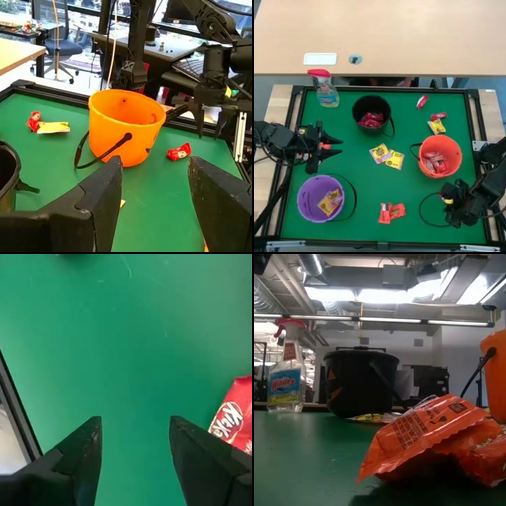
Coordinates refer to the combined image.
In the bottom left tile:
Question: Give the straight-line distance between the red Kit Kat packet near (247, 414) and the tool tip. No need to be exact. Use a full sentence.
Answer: Right now, the red Kit Kat packet near (247, 414) is 89 mm from the gripper tips.

